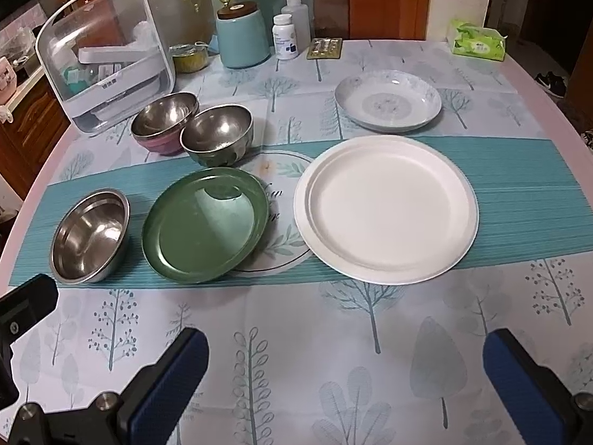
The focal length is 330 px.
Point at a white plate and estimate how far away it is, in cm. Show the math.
Pixel: (386, 209)
Edge pixels: (293, 210), (478, 210)
Apparent size = 478 − 293 = 185 px
Physical size ≈ 22.6 cm
Depth = focal length × physical size ÷ apparent size = 330 × 22.6 ÷ 185 = 40.3 cm
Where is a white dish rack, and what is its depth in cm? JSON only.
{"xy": [109, 53], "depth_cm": 42.3}
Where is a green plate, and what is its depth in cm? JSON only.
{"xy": [206, 232], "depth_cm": 38.6}
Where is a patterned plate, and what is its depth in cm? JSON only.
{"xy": [388, 100], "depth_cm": 53.1}
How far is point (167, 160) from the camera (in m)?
0.466
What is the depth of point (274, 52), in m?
0.656
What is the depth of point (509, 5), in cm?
233.9
